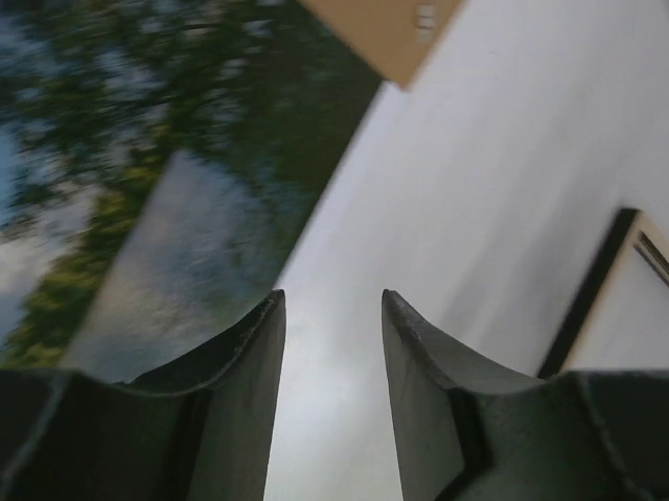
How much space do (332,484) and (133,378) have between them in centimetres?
16.8

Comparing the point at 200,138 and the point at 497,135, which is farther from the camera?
the point at 497,135

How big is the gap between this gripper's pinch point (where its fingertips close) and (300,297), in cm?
11.1

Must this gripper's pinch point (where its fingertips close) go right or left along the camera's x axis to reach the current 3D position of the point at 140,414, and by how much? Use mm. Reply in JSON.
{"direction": "left", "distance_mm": 20}

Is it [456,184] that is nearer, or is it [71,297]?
[71,297]

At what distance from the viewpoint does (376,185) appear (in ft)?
0.881

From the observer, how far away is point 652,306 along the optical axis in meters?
0.470

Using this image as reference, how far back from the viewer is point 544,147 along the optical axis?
335 mm

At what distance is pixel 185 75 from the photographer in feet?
0.685

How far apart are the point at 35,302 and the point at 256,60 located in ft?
0.552

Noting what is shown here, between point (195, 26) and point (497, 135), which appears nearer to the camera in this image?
point (195, 26)

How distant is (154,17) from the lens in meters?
0.198

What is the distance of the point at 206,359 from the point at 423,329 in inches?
2.17

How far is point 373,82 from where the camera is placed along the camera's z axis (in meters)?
0.254

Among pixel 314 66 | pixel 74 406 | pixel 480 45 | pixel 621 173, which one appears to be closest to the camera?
pixel 74 406

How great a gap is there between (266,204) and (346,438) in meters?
0.181

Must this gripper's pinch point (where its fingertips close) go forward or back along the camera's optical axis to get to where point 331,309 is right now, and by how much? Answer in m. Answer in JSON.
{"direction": "forward", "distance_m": 0.120}

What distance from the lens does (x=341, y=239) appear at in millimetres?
264

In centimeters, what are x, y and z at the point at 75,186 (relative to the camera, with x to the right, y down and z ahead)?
(-12.7, -2.9, 19.5)

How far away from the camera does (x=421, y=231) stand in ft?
0.959

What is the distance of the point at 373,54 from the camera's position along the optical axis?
24.5 centimetres

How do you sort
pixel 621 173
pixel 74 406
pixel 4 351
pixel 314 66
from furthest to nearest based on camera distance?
pixel 621 173, pixel 314 66, pixel 4 351, pixel 74 406

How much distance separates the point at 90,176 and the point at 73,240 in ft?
0.107

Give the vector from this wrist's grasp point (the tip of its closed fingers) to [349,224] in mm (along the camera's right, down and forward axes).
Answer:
(10, -32, 116)

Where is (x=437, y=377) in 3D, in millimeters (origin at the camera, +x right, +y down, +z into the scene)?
(19, 25, 76)

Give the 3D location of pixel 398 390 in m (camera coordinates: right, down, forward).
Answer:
(0.018, 0.041, 0.116)

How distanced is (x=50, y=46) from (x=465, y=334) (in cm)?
32.4
